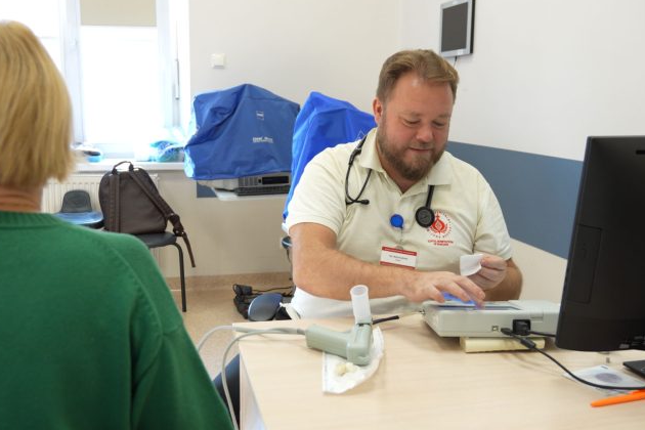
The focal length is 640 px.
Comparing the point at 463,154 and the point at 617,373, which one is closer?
the point at 617,373

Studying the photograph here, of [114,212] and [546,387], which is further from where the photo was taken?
[114,212]

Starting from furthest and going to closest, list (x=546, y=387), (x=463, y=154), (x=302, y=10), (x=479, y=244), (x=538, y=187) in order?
(x=302, y=10), (x=463, y=154), (x=538, y=187), (x=479, y=244), (x=546, y=387)

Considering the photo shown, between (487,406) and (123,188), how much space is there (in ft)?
9.95

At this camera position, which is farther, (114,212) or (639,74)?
(114,212)

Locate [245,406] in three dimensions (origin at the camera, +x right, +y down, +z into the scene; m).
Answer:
(-0.16, 0.40, 1.35)

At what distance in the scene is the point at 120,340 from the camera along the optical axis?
72 centimetres

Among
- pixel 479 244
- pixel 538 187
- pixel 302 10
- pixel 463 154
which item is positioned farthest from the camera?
pixel 302 10

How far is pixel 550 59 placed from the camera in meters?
2.65

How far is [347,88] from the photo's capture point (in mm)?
4345

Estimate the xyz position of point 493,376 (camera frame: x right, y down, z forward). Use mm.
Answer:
(334, 314, 1250)

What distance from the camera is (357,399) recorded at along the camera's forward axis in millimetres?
1134

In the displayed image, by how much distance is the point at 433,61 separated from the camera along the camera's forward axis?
1.84m

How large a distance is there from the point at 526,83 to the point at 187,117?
2.34 meters

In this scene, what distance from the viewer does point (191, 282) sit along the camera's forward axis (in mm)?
4253

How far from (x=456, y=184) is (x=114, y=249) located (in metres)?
1.36

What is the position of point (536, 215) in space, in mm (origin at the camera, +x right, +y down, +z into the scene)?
(929, 2, 2780)

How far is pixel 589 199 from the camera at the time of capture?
1.08 metres

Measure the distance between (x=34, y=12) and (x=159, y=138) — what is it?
3.73 feet

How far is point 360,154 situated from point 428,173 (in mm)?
207

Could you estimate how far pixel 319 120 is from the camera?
2718mm

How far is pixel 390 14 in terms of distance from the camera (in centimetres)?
435

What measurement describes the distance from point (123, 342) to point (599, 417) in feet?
2.70
